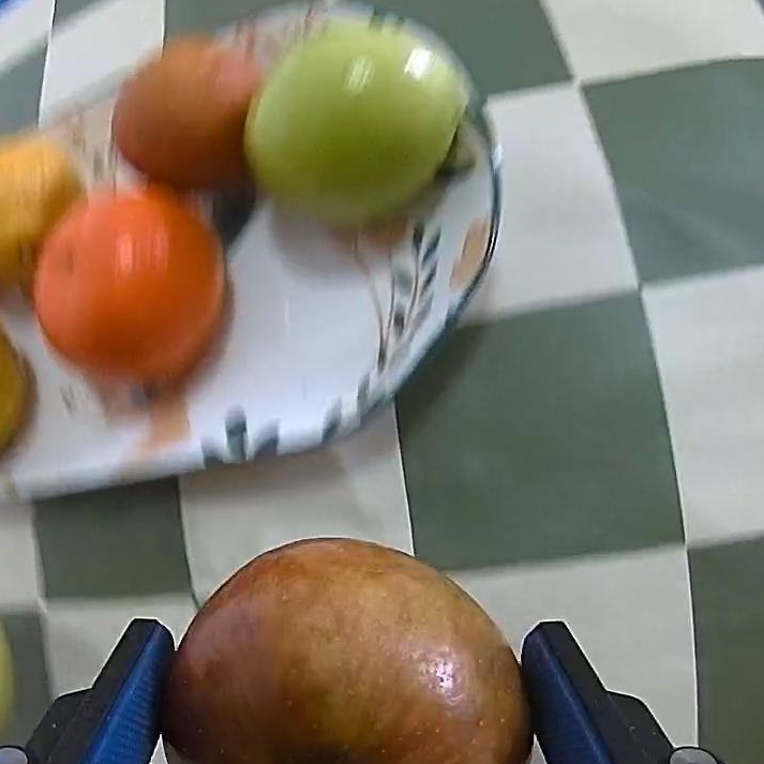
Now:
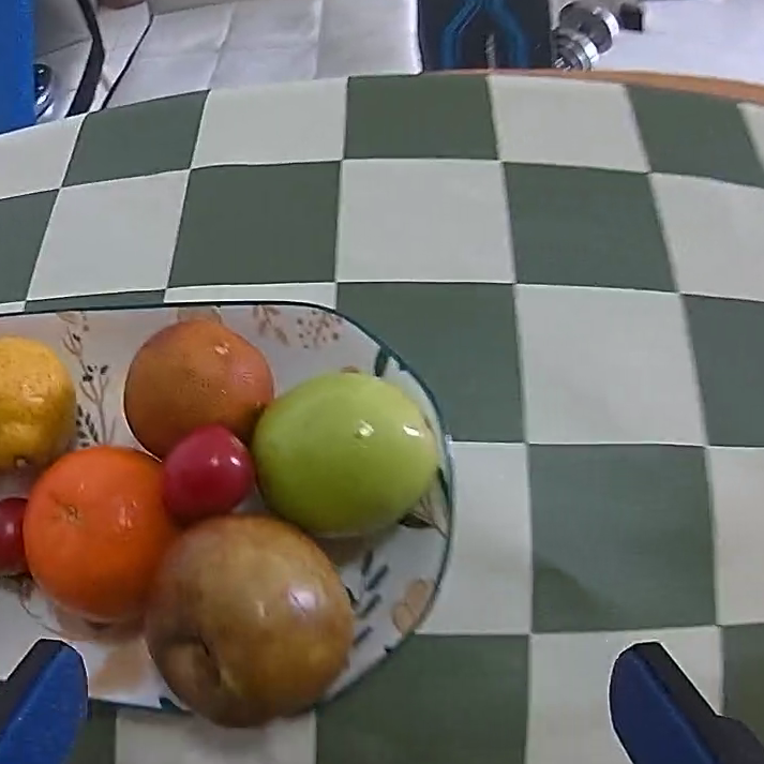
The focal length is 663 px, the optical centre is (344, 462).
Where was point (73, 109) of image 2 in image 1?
hidden
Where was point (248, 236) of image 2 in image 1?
out of view
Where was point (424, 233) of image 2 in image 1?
out of view
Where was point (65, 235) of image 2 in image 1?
[61, 75]
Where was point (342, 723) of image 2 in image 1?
[434, 446]
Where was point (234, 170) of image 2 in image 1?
out of view
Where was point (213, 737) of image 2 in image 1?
[290, 497]
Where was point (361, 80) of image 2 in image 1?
out of view
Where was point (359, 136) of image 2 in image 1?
out of view
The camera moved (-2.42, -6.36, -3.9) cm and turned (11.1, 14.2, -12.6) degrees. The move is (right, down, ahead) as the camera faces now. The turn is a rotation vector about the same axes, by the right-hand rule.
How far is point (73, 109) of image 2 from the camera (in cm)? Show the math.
Same point in image 1: hidden, so can't triangulate
Depth ≈ 77.5 cm
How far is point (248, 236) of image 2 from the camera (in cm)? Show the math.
Same point in image 1: out of view, so can't triangulate
Depth ≈ 29.6 cm
